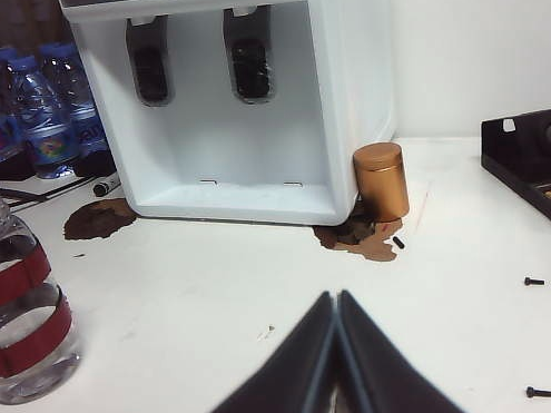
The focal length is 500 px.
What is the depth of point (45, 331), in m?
0.326
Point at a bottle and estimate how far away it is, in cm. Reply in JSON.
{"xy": [13, 312], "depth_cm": 31.3}
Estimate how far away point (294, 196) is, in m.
0.515
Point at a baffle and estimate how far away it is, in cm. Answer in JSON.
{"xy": [148, 62], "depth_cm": 47.2}
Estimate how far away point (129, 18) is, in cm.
46.5
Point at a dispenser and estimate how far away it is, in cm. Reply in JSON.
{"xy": [342, 71], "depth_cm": 44.3}
